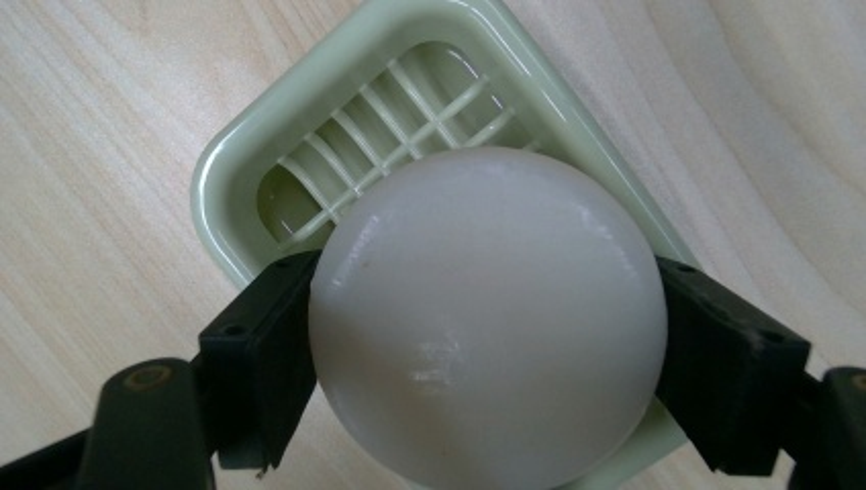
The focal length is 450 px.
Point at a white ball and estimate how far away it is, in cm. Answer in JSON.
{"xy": [489, 321], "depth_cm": 7.4}
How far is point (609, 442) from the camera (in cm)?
7.8
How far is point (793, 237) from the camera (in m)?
0.124
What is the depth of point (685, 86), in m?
0.118
